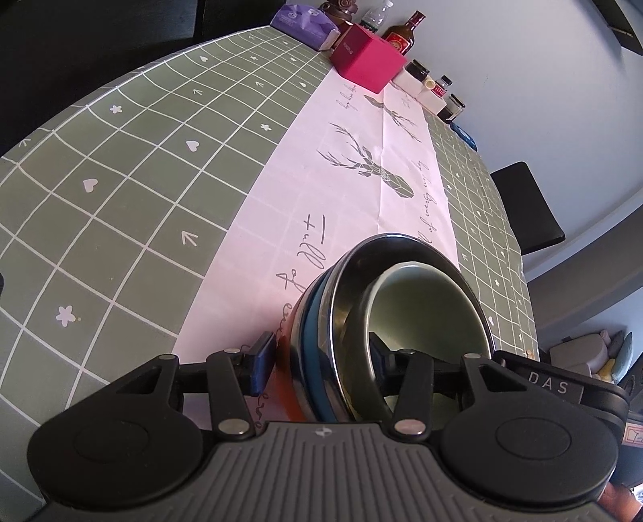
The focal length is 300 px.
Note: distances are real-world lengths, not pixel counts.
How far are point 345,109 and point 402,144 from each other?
0.129 m

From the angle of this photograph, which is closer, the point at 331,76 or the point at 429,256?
the point at 429,256

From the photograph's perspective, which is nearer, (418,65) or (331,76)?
(331,76)

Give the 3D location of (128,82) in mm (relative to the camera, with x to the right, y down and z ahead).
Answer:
(-222, -213, 239)

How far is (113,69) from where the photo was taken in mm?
262

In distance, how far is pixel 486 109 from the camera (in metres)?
0.864

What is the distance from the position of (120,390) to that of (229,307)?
0.440ft

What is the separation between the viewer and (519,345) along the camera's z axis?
411 millimetres

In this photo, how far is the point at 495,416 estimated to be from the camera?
56 mm

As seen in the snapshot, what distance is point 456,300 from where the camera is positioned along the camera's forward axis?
6.63 inches

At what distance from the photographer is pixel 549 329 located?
1.985 m

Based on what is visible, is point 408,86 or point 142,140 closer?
point 142,140

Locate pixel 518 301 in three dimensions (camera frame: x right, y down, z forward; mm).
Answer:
(380, 65, 491)

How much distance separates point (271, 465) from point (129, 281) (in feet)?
0.559

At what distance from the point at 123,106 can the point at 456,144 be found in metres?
0.856

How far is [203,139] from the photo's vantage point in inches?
10.32

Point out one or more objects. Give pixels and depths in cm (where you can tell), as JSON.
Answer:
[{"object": "pink box", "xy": [368, 60], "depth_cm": 53.7}, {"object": "green checked desk", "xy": [120, 169], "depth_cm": 19.8}, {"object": "pale green bowl", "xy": [418, 304], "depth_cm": 17.6}, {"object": "steel-rimmed bowl", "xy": [345, 289]}, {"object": "white deer-print runner", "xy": [342, 180], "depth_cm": 34.9}]

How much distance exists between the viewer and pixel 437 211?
0.451 metres
